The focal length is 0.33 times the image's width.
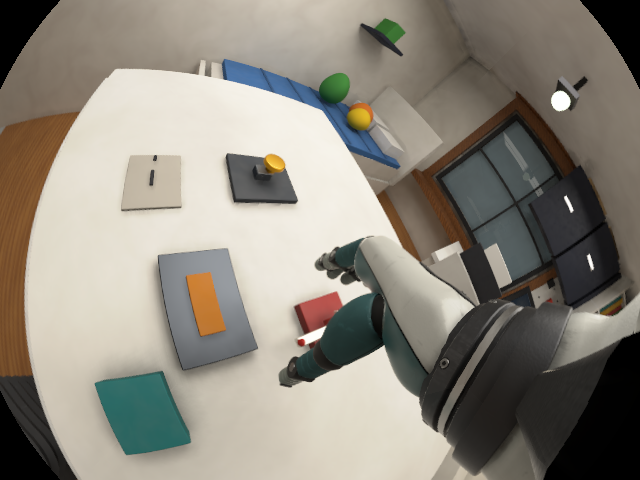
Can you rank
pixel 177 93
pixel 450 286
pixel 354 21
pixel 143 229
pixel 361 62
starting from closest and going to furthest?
pixel 450 286 → pixel 143 229 → pixel 177 93 → pixel 354 21 → pixel 361 62

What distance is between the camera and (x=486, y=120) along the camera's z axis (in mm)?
1957

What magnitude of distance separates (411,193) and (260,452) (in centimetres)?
336.1

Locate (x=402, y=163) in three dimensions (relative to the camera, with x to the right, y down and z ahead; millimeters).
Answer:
(985, -913, 2303)

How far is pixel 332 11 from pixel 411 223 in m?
2.98

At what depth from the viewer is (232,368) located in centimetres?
26.3

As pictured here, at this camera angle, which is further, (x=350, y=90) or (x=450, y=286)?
(x=350, y=90)

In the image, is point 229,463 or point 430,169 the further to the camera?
point 430,169

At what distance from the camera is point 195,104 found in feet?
1.55

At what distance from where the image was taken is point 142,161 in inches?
12.02

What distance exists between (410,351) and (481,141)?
318.5cm

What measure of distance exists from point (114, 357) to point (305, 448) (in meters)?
0.33

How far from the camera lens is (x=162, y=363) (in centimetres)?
20.5

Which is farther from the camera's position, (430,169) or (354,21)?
(430,169)

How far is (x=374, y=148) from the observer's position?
196.1 cm

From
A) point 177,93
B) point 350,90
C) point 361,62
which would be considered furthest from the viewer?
point 350,90

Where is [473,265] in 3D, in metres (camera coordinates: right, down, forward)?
(1.023, 0.170, 1.158)

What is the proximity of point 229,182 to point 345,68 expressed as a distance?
2.40m

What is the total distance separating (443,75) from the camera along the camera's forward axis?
7.152ft

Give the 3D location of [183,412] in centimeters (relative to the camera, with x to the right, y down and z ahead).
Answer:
(-19.0, 24.1, 18.3)

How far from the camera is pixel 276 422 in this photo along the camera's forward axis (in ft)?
0.81

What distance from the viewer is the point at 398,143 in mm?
2301

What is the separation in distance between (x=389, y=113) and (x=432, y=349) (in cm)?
293.9
